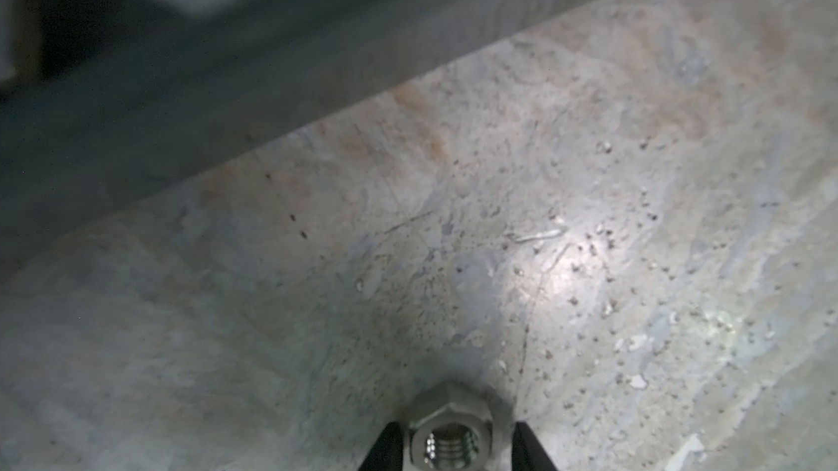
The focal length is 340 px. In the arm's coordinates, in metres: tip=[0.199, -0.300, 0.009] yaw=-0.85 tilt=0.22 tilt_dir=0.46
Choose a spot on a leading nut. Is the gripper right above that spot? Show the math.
Leading nut: pixel (449, 448)
Where the gripper would land: (454, 439)
Offset right in the image ≈ -0.002 m
Offset up in the image ≈ 0.001 m
Image right, in the arm's axes = (cos(yaw), sin(yaw)) = (cos(-0.85), sin(-0.85)) = (0.660, -0.751)
Image up, in the arm's axes = (-sin(yaw), cos(yaw)) = (0.751, 0.660)
Move = offset right × image right + offset up × image up = -0.002 × (0.660, -0.751) + 0.001 × (0.751, 0.660) = (-0.001, 0.002) m
Goal = tip + move = (0.199, -0.300) + (-0.001, 0.002) = (0.198, -0.298) m
Distance to move = √((-0.001)² + 0.002²) = 0.002 m
Lined up (within 0.02 m)? 0.002 < 0.02, so yes
